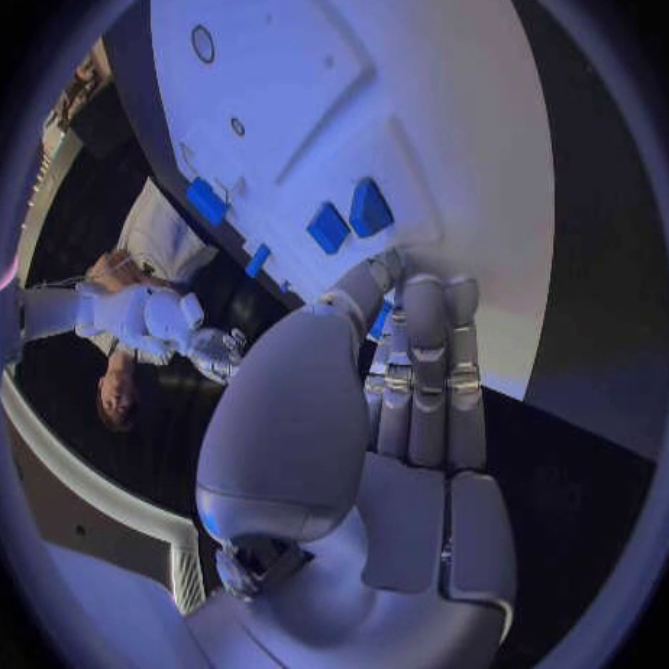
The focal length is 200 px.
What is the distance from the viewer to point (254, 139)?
96 mm

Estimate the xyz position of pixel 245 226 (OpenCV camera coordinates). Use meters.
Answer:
(-0.127, -0.123, 0.250)

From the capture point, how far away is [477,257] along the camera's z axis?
77 millimetres

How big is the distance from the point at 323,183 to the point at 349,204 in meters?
0.018

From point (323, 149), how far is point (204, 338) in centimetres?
38.0

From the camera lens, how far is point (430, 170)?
0.198ft

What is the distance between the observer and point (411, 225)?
0.086 m

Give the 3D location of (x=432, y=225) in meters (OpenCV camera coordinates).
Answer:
(0.045, -0.041, 0.079)

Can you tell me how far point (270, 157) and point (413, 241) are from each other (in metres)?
0.097

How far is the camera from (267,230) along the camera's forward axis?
20.9 centimetres

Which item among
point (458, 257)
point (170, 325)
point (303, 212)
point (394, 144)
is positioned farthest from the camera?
point (170, 325)

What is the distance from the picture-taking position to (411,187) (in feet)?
0.231

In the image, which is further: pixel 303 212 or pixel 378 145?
pixel 303 212

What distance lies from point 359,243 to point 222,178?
13.5cm

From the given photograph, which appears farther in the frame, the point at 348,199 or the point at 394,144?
the point at 348,199

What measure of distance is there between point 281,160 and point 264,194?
5.8 centimetres

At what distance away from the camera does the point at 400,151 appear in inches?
2.40

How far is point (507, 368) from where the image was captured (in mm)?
128

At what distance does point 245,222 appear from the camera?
235 millimetres

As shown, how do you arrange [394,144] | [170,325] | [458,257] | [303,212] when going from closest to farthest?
[394,144] < [458,257] < [303,212] < [170,325]

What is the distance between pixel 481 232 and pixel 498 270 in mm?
21

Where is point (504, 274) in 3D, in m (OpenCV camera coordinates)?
(0.083, -0.024, 0.073)

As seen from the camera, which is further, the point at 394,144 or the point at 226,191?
the point at 226,191
